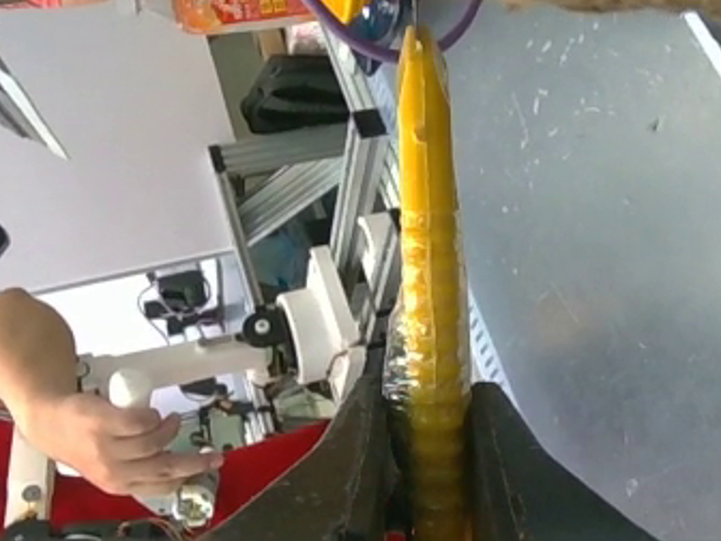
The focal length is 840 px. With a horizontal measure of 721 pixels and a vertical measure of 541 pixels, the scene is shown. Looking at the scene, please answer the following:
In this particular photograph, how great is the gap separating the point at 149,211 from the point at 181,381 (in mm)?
1440

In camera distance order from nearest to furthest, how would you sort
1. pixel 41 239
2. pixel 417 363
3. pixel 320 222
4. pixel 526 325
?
pixel 417 363 → pixel 526 325 → pixel 41 239 → pixel 320 222

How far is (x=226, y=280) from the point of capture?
2525 millimetres

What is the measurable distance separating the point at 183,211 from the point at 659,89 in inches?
80.00

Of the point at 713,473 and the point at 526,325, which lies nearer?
the point at 713,473

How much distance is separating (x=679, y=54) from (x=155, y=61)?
7.000 feet

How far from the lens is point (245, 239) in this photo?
2334mm

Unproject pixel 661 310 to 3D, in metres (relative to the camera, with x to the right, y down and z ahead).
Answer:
(0.150, 0.020, 0.405)

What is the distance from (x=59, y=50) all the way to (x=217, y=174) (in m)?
0.504

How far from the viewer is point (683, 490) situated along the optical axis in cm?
42.0

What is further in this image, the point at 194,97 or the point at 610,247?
the point at 194,97

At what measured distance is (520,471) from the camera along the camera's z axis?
0.093 m

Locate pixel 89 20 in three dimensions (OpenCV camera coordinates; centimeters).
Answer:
(-70.6, -65.5, 226.9)

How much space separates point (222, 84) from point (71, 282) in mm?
678

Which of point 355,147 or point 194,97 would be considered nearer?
point 355,147

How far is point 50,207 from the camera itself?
219.7cm

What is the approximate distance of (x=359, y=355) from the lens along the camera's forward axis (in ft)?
2.961

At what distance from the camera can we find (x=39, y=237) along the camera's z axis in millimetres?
2184

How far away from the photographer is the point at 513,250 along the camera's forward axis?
0.555 m

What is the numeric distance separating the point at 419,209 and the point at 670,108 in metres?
0.282

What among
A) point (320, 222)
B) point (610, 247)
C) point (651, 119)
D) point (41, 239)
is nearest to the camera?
point (651, 119)

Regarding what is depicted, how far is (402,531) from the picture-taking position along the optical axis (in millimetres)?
119

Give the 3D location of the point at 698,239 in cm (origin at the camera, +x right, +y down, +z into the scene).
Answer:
(15.2, -1.4, 36.4)
